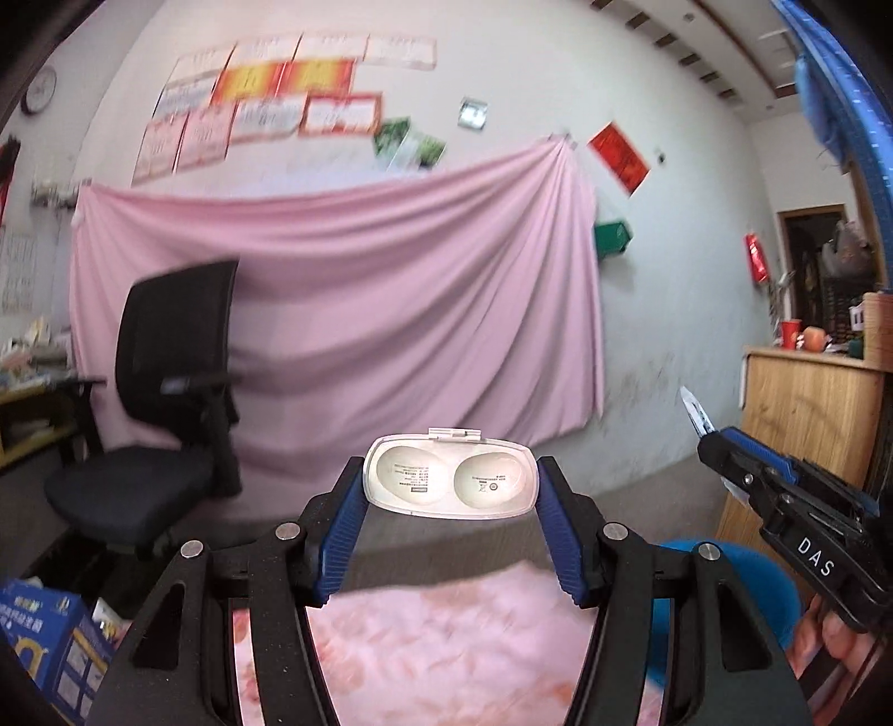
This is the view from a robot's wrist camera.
Question: Would you mind estimating how wide the white plastic two-cup case located at column 451, row 482 is in centimeters? No need to be exact.
Answer: 3 cm.

Question: How long would the white plastic two-cup case located at column 451, row 482 be if I held it up to a ruler in centimeters? No need to be exact.
Answer: 6 cm.

Question: Tell me which of the pink floral cloth located at column 447, row 643 and the black office chair located at column 168, row 402 is more distant from the lens.
Answer: The black office chair.

Question: In this picture, how far from the camera is the white plastic two-cup case located at column 451, row 482 in centimeters? No need to be exact.
Answer: 10 cm.

Question: Give the depth of the pink sheet located at column 363, row 313 relative to the camera. [centimeters] No need to be exact.
Answer: 95 cm.

